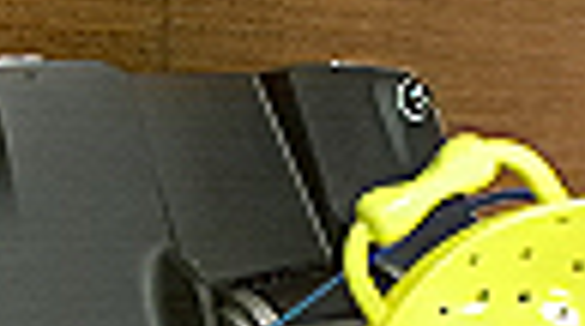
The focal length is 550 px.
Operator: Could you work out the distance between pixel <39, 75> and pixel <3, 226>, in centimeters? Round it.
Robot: 14
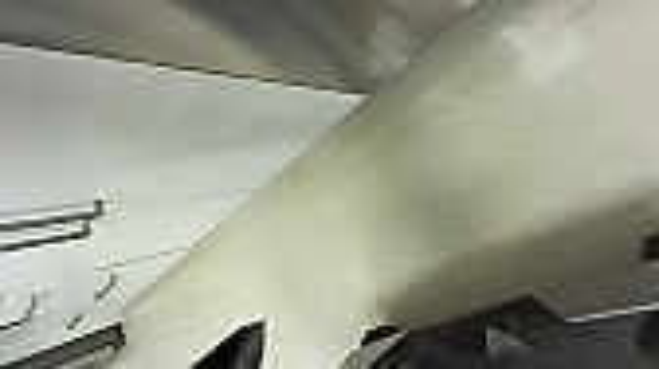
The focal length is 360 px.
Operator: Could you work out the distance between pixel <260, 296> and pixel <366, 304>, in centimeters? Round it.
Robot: 51
